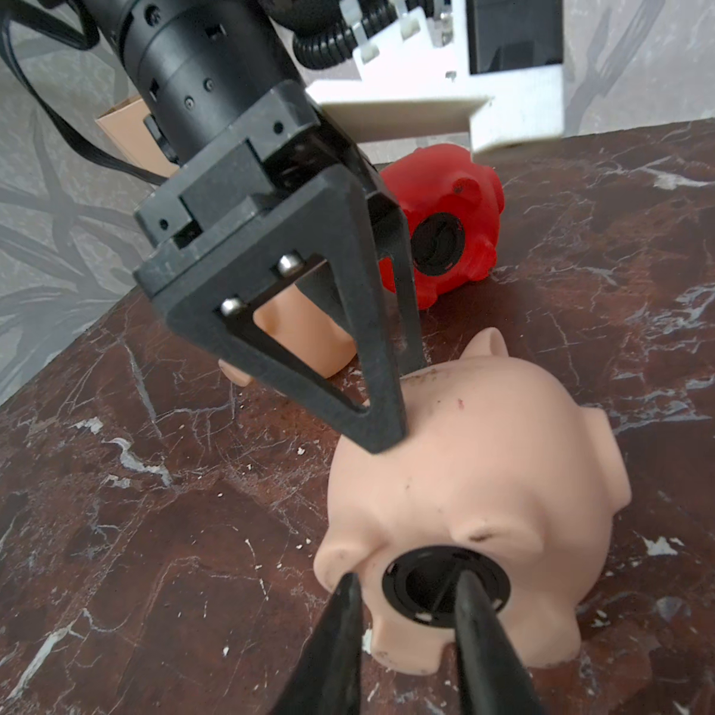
With a tolerance of 0.4 in, is the gripper pointed at the peach piggy bank at x=476, y=471?
(1) Yes
(2) No
=> (2)
What side-to-side motion aligns the claw with the red piggy bank at x=440, y=185?
(1) 1 in left
(2) 1 in right
=> (2)
How far does the hand have to reach forward to get level with the red piggy bank at x=440, y=185?
(1) 9 in
(2) 6 in
=> (1)
What is the depth value of the peach piggy bank at x=476, y=471?
(1) 3 in
(2) 9 in
(3) 5 in
(4) 1 in
=> (3)
How far does the arm still need to advance before the fingertips are even with the black plug at x=420, y=586 in inches? A rough figure will do.
=> 1 in
